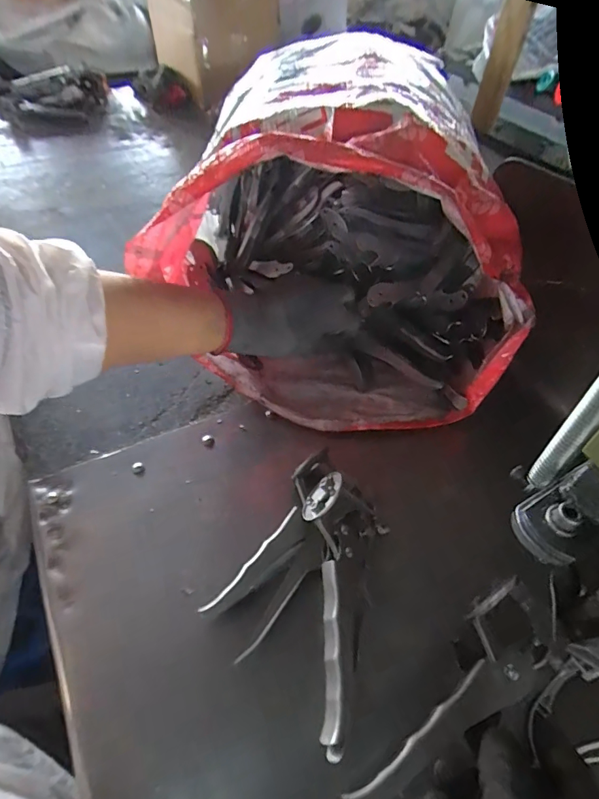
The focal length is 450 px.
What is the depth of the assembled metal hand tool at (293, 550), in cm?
32.6
